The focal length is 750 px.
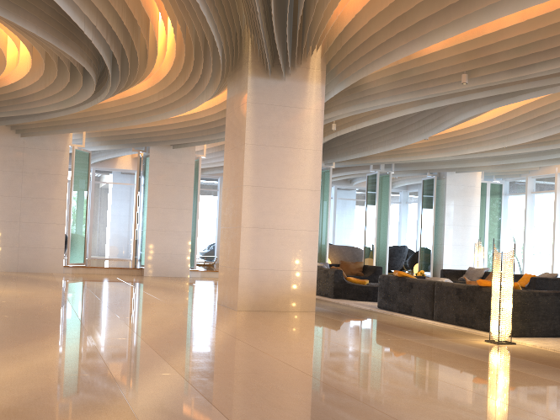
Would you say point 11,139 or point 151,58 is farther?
point 11,139

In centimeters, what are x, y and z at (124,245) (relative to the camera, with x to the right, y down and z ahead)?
(-575, 131, 2761)

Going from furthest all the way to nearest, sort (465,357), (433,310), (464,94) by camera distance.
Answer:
1. (464,94)
2. (433,310)
3. (465,357)

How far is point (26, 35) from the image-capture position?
35.9 ft

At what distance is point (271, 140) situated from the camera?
37.2 feet

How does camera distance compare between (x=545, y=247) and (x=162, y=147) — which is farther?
(x=545, y=247)

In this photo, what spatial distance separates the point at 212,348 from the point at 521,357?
307 centimetres

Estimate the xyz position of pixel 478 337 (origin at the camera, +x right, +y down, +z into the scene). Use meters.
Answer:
(2.39, 1.54, 8.93)

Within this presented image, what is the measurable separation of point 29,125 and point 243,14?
10.2 m

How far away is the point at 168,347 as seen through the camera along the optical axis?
7.01 metres

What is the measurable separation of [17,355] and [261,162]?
5801 millimetres

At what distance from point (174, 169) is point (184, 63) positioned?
25.0ft

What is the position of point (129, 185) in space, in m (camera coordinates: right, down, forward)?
(-5.58, -0.90, 27.74)

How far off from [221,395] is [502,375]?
2.59m

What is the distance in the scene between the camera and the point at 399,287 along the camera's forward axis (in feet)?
38.6

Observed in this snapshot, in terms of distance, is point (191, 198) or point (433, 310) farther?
point (191, 198)

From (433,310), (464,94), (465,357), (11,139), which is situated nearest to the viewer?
(465,357)

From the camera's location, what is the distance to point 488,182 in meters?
24.2

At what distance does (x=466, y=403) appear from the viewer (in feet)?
16.3

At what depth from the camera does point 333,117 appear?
14.8 metres

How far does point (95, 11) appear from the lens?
9192mm

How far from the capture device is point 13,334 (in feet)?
24.3

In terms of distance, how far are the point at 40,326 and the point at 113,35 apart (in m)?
4.31
